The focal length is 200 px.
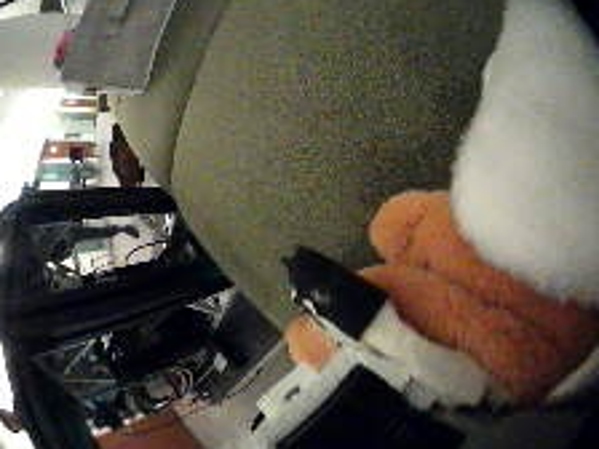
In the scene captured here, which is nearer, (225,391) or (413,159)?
(413,159)

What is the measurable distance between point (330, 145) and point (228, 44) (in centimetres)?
16.7

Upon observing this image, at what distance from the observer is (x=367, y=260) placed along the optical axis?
0.112m

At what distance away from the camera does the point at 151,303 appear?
191 millimetres

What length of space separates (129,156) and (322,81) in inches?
54.35

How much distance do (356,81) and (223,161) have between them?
12.9 centimetres

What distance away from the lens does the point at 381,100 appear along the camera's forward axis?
9.3cm

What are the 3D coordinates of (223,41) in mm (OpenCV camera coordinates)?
(-74, -196, 154)

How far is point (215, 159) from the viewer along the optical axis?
0.583 feet

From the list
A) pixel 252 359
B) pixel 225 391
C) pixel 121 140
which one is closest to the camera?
pixel 252 359

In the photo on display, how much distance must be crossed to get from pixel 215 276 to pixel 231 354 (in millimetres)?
249

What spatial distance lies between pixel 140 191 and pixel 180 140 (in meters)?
0.226

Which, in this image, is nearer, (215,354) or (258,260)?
(258,260)

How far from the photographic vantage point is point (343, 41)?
9.5cm

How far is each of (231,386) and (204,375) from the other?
0.357 feet

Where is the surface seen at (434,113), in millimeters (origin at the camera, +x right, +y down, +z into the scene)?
(68, -53, 81)

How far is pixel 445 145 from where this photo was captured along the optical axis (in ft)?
0.268

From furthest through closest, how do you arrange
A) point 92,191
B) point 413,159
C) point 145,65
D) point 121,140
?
point 121,140
point 92,191
point 145,65
point 413,159

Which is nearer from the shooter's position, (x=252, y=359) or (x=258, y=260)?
(x=258, y=260)

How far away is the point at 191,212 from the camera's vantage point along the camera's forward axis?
218mm

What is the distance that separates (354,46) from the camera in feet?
0.305

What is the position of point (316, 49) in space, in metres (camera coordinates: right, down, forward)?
(0.015, -0.115, 0.105)

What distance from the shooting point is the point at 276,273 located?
0.153 meters
